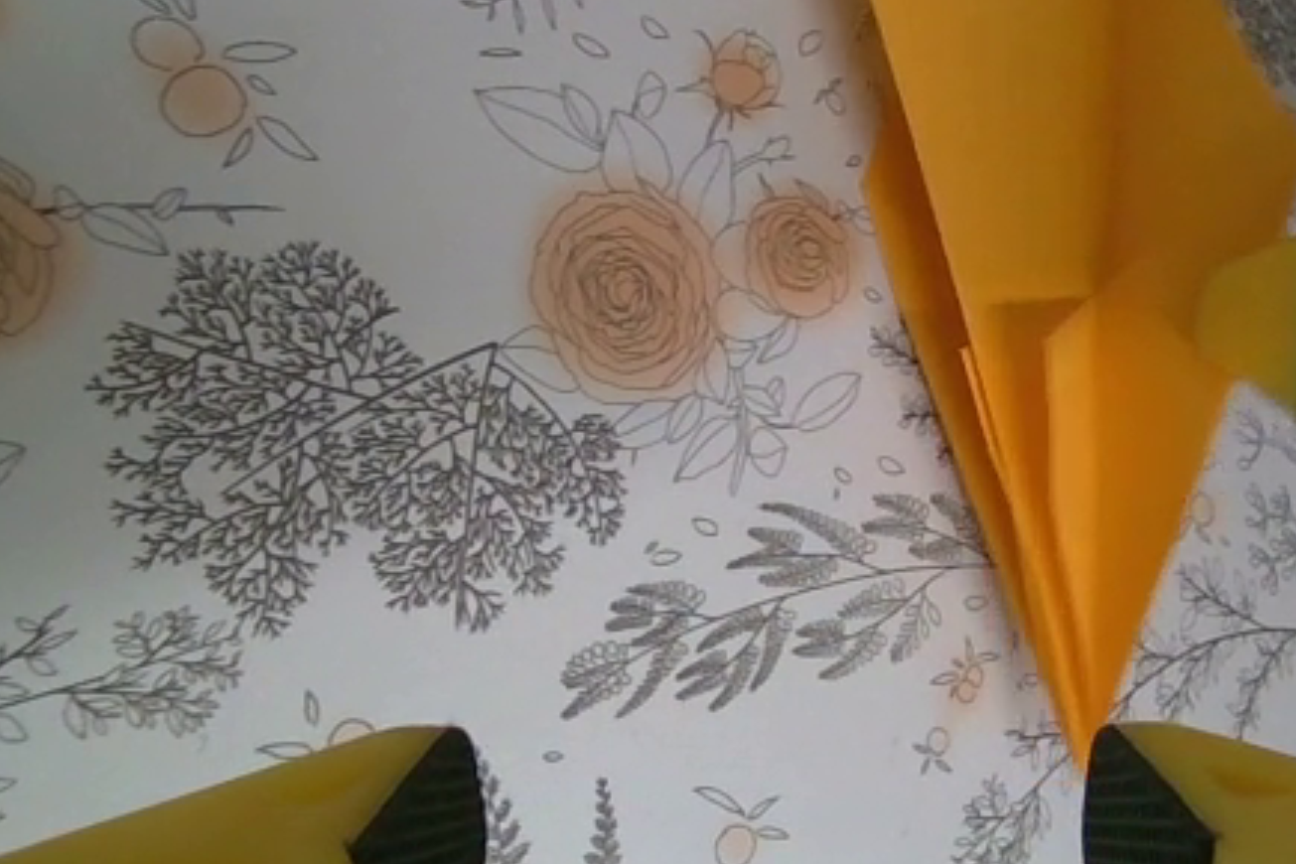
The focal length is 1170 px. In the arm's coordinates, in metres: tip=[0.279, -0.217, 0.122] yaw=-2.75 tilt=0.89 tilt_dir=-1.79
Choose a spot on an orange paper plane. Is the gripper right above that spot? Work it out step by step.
Orange paper plane: at (1085, 144)
Spot straight below the gripper: (379, 717)
Error right in the picture: about 0.140 m
Error up in the picture: about 0.117 m
Picture right, in the arm's axes = (cos(yaw), sin(yaw)) = (cos(-2.75), sin(-2.75)) = (-0.924, -0.382)
Picture up, in the arm's axes = (-sin(yaw), cos(yaw)) = (0.382, -0.924)
Move = error right * picture right + error up * picture up = 0.140 * (-0.924, -0.382) + 0.117 * (0.382, -0.924) = (-0.085, -0.162) m
New position = tip + move = (0.279, -0.217) + (-0.085, -0.162) = (0.194, -0.379) m
Distance to move = sqrt((-0.085)^2 + (-0.162)^2) = 0.183 m
Lined up (within 0.02 m)? 0.183 >= 0.02, so no
